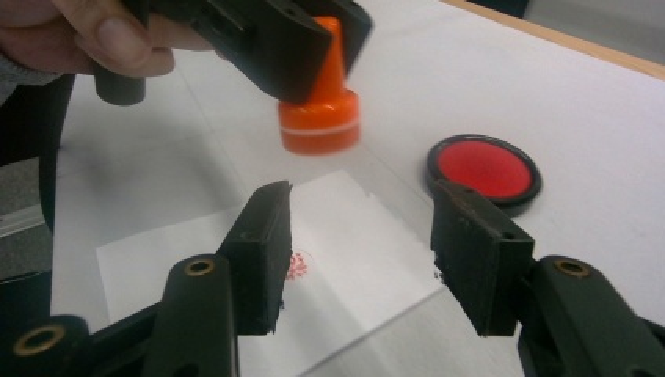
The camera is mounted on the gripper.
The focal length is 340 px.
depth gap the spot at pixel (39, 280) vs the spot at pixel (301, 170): 0.056m
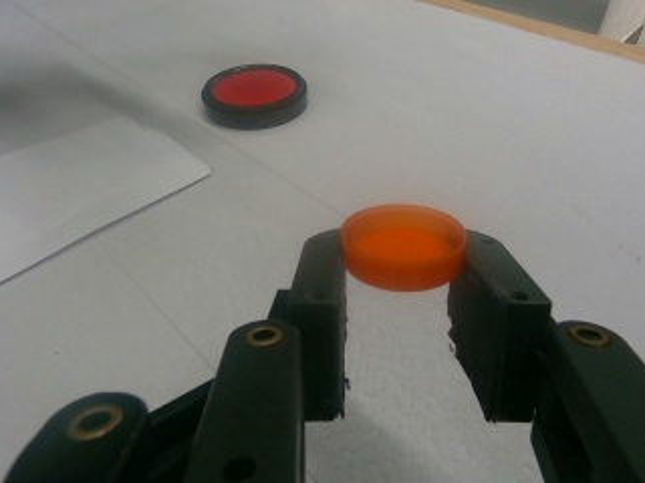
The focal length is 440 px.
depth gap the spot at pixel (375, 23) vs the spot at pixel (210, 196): 0.172m
